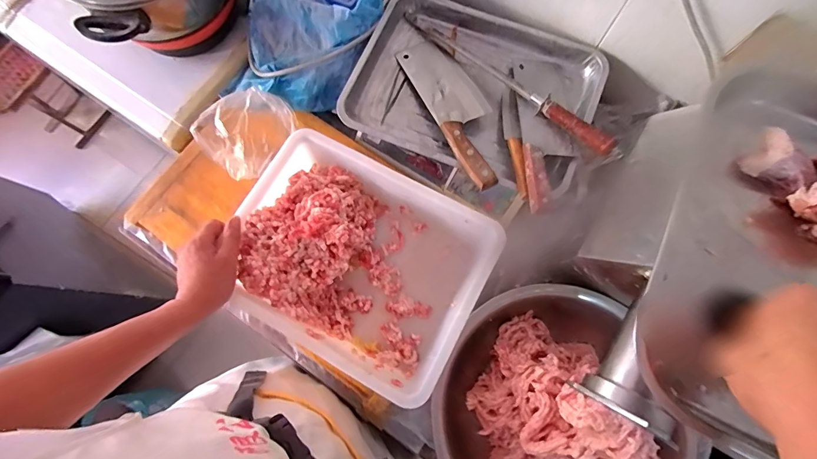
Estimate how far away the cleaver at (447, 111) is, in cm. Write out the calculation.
Edges: (414, 44), (497, 182)
True span ≈ 26.6 cm
Span in the image = √((497 - 414)² + (182 - 44)²) = 161 px
Focal length ≈ 390 px
Depth = focal length · true span / span in the image = 390 · 26.6 / 161 = 64.4 cm
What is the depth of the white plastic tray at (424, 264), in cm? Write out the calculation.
Edges: (238, 207), (467, 322)
True span ≈ 41.0 cm
Span in the image = √((467 - 238)² + (322 - 207)²) = 256 px
Depth = focal length · true span / span in the image = 390 · 41.0 / 256 = 62.5 cm
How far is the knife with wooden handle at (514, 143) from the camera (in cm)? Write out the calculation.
Edges: (508, 87), (521, 198)
True span ≈ 18.1 cm
Span in the image = √((521 - 508)² + (198 - 87)²) = 112 px
Depth = focal length · true span / span in the image = 390 · 18.1 / 112 = 63.0 cm
